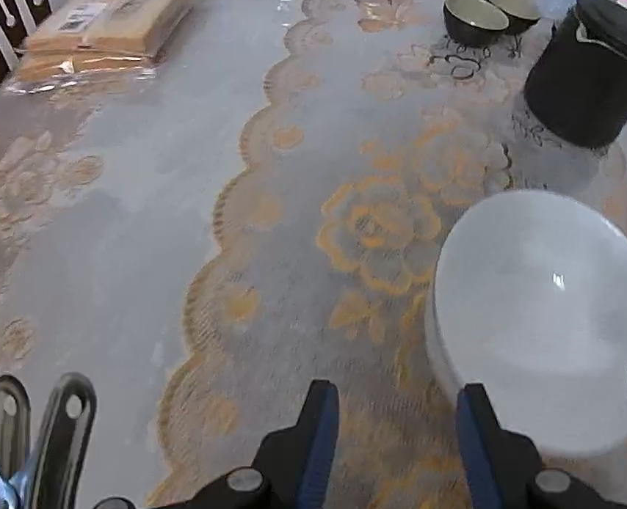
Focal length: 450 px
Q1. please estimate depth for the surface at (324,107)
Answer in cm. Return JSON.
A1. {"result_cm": 30.8}

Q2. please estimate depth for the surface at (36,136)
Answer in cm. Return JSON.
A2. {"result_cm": 29.0}

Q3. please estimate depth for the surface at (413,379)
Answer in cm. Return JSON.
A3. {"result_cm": 21.8}

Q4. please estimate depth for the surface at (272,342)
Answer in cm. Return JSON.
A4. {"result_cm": 22.6}

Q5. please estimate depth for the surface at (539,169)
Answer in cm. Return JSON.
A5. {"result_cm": 29.4}

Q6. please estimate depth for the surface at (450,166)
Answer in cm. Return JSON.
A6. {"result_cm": 28.8}

